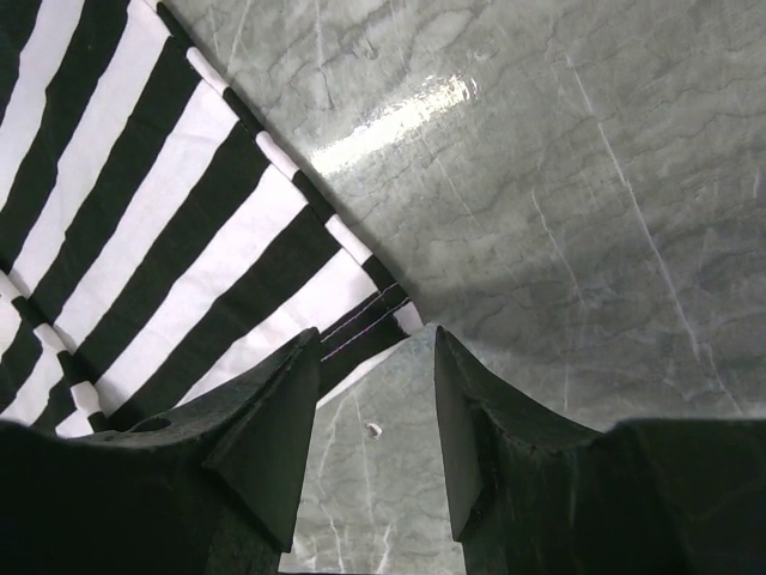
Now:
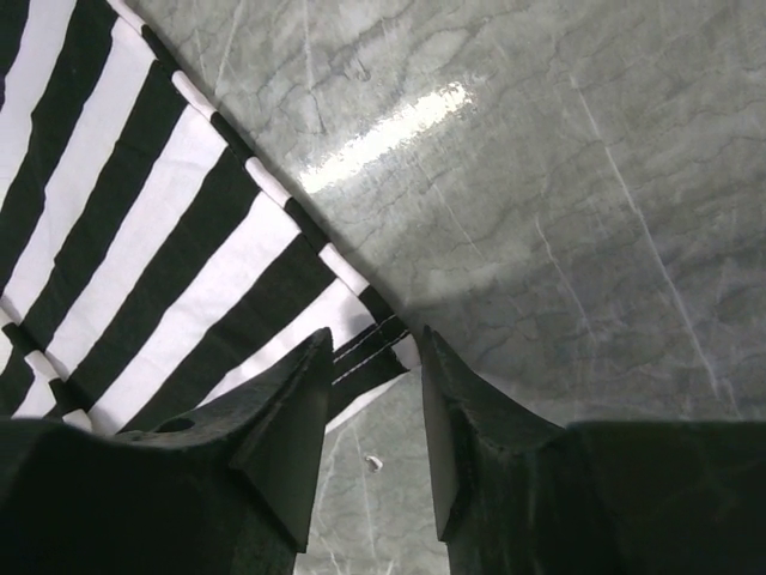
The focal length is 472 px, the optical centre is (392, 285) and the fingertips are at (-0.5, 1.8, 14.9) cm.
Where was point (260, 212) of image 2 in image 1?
[269, 184]
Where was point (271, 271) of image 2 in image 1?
[278, 242]
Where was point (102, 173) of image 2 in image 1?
[114, 147]
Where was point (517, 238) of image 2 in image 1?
[514, 210]
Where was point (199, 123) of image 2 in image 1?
[211, 98]
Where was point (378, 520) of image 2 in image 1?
[377, 486]
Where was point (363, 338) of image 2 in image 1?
[366, 306]
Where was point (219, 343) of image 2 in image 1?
[226, 313]
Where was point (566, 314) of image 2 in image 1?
[559, 282]
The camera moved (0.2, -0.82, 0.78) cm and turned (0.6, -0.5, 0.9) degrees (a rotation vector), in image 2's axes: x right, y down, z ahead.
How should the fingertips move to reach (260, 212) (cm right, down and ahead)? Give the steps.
Match in image 1: (269, 184)
Lens distortion: small
With the camera's turn undone = (269, 184) rotated by (-0.6, 0.5, -0.9) degrees = (272, 191)
Shift in y = 191 - 212 = -21 px
Pixels from centre = 191 - 285 = -94 px
Depth = (focal length * move down - pixels from centre * move ahead) / shift = (472 * (-0.82) - (-94) * 0.78) / (-21) = (-387.04 - (-73.32)) / (-21) = -313.72 / (-21) = 14.9 cm
Right of the camera = (x - centre x) * depth / focal length = (260 - 392) * 14.9 / 472 = -4.2 cm
Down from the camera = (y - centre y) * depth / focal length = (212 - 285) * 14.9 / 472 = -2.3 cm
From the fingertips = (right, down, depth) - fingertips = (-4.2, -2.3, 14.9) - (-0.5, 1.8, 14.9) = (-3.7, -4.1, 0.0) cm
Between the fingers? no
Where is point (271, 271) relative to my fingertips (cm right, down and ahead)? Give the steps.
Match in image 1: (278, 242)
Lens distortion: small
With the camera's turn undone = (278, 242) rotated by (-0.6, 0.5, -0.9) degrees = (282, 249)
Shift in y = 249 - 271 = -22 px
Pixels from centre = 249 - 285 = -36 px
Depth = (focal length * move down - pixels from centre * move ahead) / shift = (472 * (-0.82) - (-36) * 0.78) / (-22) = (-387.04 - (-28.08)) / (-22) = -358.96 / (-22) = 16.3 cm
Right of the camera = (x - centre x) * depth / focal length = (271 - 392) * 16.3 / 472 = -4.2 cm
Down from the camera = (y - centre y) * depth / focal length = (271 - 285) * 16.3 / 472 = -0.5 cm
From the fingertips = (right, down, depth) - fingertips = (-4.2, -0.5, 16.3) - (-0.5, 1.8, 14.9) = (-3.7, -2.3, 1.4) cm
Between the fingers? no
